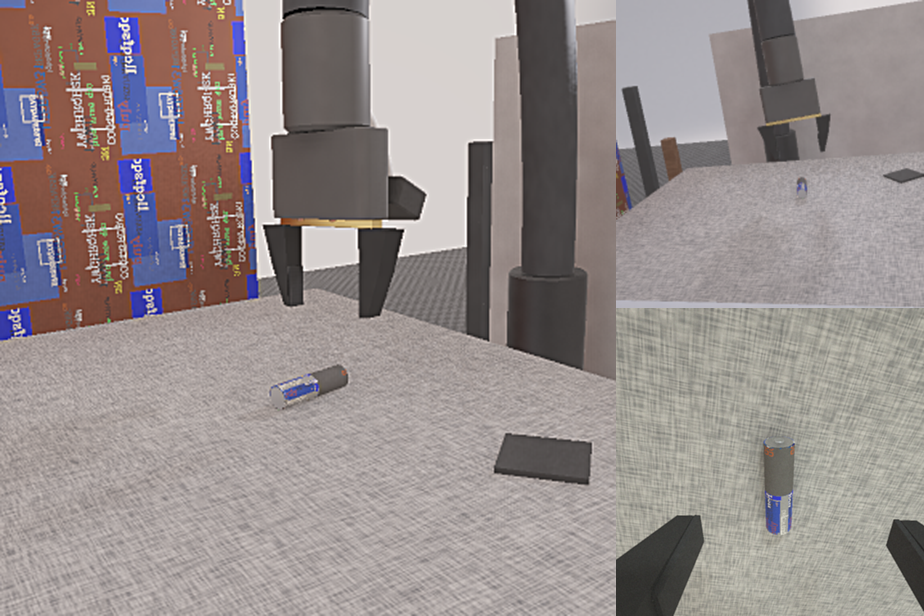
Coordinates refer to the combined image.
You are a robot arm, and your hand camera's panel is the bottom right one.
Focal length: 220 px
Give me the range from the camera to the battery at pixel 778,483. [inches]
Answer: 5.2
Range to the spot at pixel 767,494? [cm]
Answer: 13.9
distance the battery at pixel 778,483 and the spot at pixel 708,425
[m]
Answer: 0.054
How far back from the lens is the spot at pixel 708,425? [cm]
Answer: 13.3
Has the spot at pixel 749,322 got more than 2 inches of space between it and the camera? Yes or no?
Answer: yes
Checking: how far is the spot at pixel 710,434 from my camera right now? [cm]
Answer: 13.6
